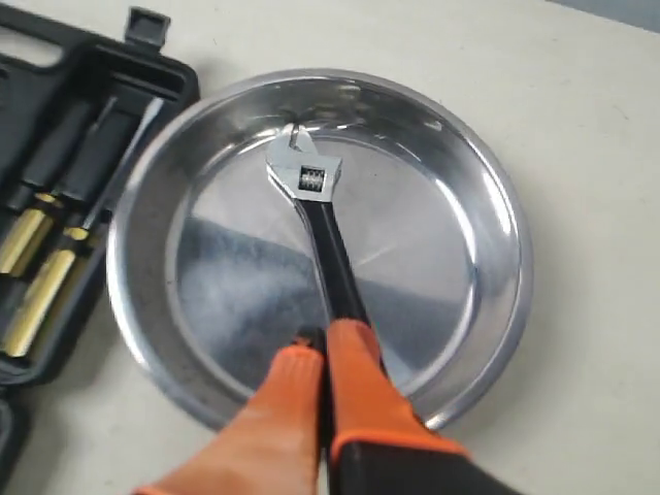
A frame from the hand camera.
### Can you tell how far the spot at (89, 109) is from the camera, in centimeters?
Roughly 34.2 centimeters.

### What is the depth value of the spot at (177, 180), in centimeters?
Roughly 32.8 centimeters.

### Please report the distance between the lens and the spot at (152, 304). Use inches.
Roughly 11.4 inches.

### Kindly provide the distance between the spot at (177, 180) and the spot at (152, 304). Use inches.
Roughly 3.3 inches.

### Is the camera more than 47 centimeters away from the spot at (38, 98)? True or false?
False.

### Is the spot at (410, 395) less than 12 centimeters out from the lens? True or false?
False.

